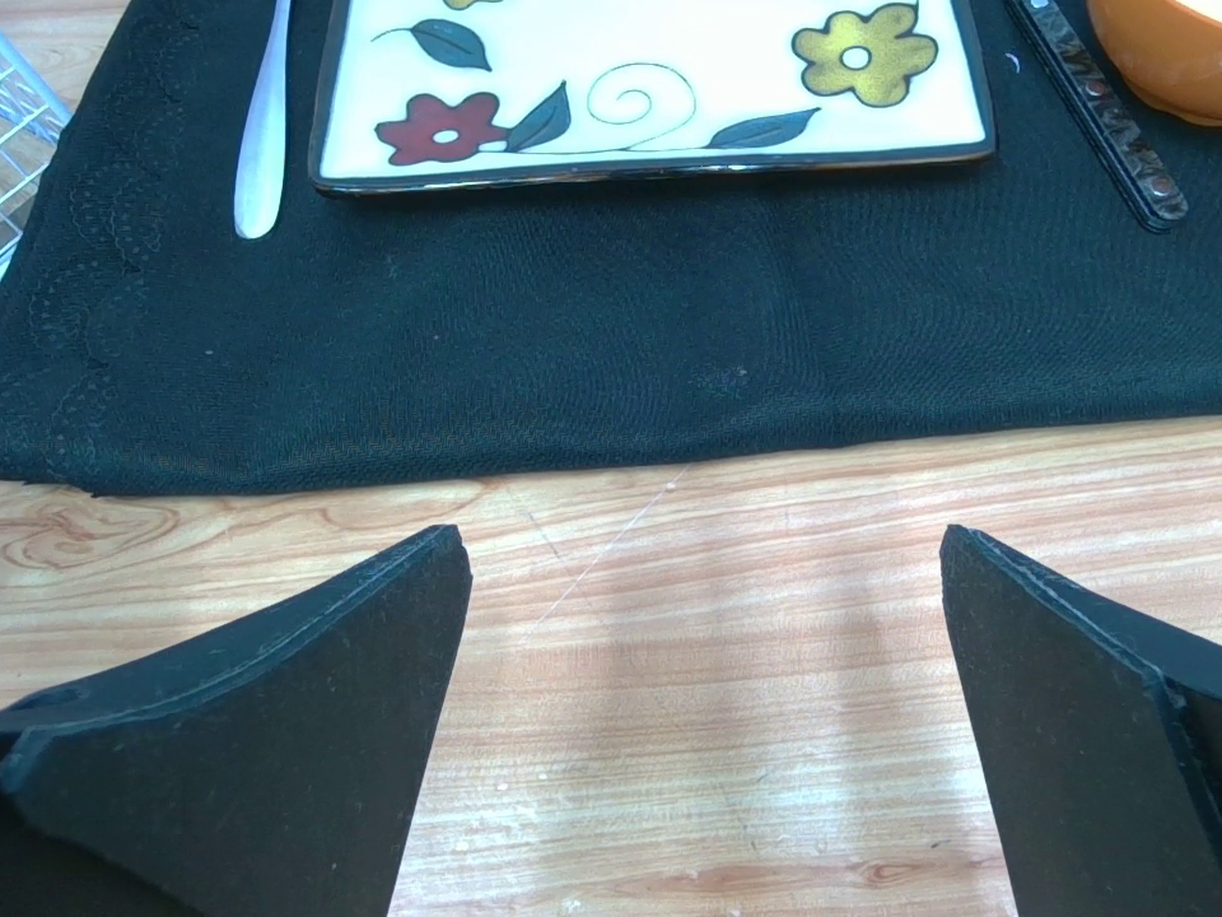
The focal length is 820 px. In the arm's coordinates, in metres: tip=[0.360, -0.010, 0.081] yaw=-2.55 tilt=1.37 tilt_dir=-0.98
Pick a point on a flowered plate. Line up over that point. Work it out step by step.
Flowered plate: at (481, 91)
Spot straight below the gripper: (708, 648)
Offset right in the picture ≈ -0.075 m
Offset up in the picture ≈ 0.181 m
Picture right, in the arm's axes = (cos(yaw), sin(yaw)) = (cos(-2.55), sin(-2.55)) = (-0.830, -0.558)
Picture up, in the arm's axes = (-sin(yaw), cos(yaw)) = (0.558, -0.830)
Move = offset right × picture right + offset up × picture up = -0.075 × (-0.830, -0.558) + 0.181 × (0.558, -0.830) = (0.163, -0.108) m
New position = tip + move = (0.360, -0.010) + (0.163, -0.108) = (0.523, -0.118) m
Distance to move = √(0.163² + (-0.108)²) = 0.196 m
Lined up to begin with (within 0.02 m)? 0.196 ≥ 0.02, so no
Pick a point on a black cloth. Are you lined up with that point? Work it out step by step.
Black cloth: at (618, 322)
Spot straight below the gripper: (708, 648)
Offset right in the picture ≈ -0.026 m
Offset up in the picture ≈ 0.091 m
Picture right, in the arm's axes = (cos(yaw), sin(yaw)) = (cos(-2.55), sin(-2.55)) = (-0.830, -0.558)
Picture up, in the arm's axes = (-sin(yaw), cos(yaw)) = (0.558, -0.830)
Move = offset right × picture right + offset up × picture up = -0.026 × (-0.830, -0.558) + 0.091 × (0.558, -0.830) = (0.072, -0.061) m
New position = tip + move = (0.360, -0.010) + (0.072, -0.061) = (0.432, -0.071) m
Distance to move = √(0.072² + (-0.061)²) = 0.094 m
Lined up (within 0.02 m)? 0.094 ≥ 0.02, so no
